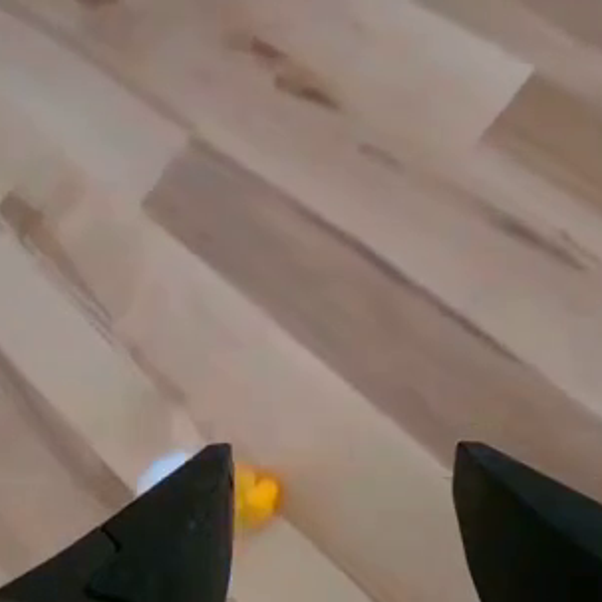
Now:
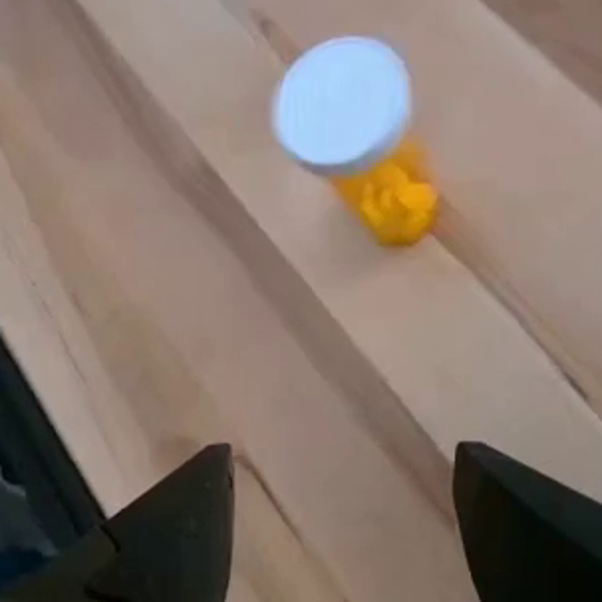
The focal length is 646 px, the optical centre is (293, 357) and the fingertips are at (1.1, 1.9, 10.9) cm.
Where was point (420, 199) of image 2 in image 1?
[265, 495]
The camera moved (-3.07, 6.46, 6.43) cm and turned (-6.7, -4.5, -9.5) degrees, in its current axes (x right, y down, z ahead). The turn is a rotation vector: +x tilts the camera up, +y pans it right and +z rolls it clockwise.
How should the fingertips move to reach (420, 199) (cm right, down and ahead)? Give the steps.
In image 1: (265, 495)
Lens distortion: small
With the camera's turn undone = (265, 495) rotated by (6.7, 4.5, 9.5) degrees = (300, 416)
Parallax in y = 416 - 199 = 217 px
Pixels from centre = 416 - 357 = 59 px
Depth = (focal length * move down - pixels from centre * move ahead) / parallax = (646 * 6.46 - 59 * 6.43) / 217 = (4173.16 - 379.37) / 217 = 3793.79 / 217 = 17.5 cm
Right of the camera = (x - centre x) * depth / focal length = (420 - 293) * 17.5 / 646 = 3.4 cm
Down from the camera = (y - centre y) * depth / focal length = (199 - 357) * 17.5 / 646 = -4.3 cm
Offset = (right, down, depth) - fingertips = (3.4, -4.3, 17.5) - (1.1, 1.9, 10.9) = (2.3, -6.2, 6.6) cm
Is that point where the fingertips would close? no
